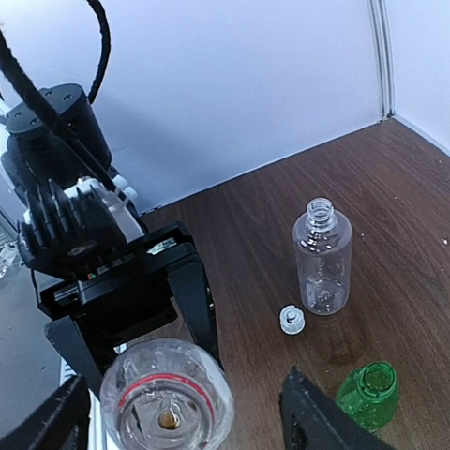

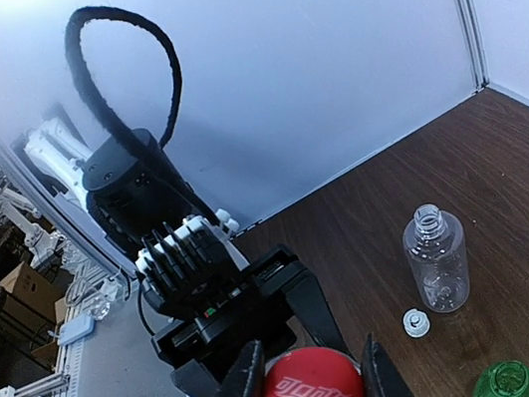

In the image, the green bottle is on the right.
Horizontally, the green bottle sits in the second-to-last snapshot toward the right.
